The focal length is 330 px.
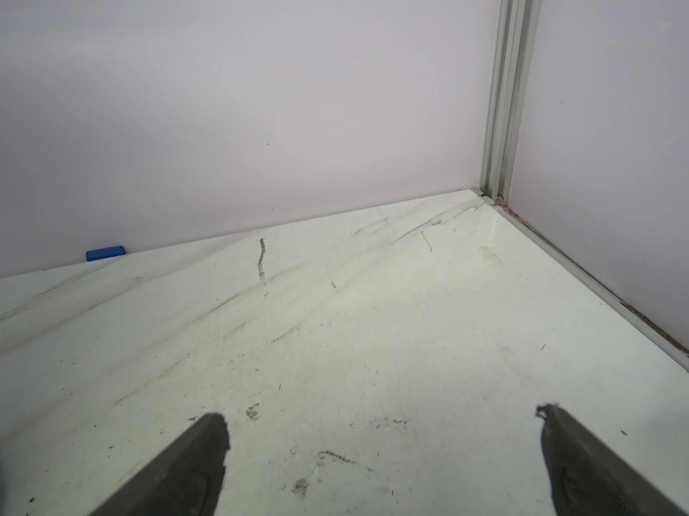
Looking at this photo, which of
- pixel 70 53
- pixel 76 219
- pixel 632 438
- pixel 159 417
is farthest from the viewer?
pixel 76 219

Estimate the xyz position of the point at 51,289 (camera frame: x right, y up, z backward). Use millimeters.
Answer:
(-278, -27, -352)

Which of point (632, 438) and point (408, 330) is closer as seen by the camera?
point (632, 438)

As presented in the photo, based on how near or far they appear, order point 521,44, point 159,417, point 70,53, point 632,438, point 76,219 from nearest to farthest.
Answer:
point 632,438, point 159,417, point 70,53, point 521,44, point 76,219

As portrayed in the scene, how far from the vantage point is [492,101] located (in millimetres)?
404

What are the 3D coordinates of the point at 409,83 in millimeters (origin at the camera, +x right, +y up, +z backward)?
(80, 196, -379)

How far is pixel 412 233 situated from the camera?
36.1 centimetres

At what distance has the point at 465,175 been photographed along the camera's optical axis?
1.511ft

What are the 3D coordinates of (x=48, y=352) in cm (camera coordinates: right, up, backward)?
(-22.6, -6.7, -28.7)

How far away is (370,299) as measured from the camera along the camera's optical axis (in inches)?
11.44

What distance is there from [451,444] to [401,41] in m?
0.37

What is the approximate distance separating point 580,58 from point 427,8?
16.6cm

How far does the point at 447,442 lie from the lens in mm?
192

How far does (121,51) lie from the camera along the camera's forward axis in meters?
0.32

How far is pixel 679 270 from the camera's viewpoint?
0.25m

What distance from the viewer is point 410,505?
17.2 cm

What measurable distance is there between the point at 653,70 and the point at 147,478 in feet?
1.25

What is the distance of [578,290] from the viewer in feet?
0.88

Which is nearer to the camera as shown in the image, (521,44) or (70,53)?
(70,53)

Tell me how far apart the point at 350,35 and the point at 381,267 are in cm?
23.4

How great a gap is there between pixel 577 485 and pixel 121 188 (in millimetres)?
446

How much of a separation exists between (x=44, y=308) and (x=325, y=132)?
312 millimetres
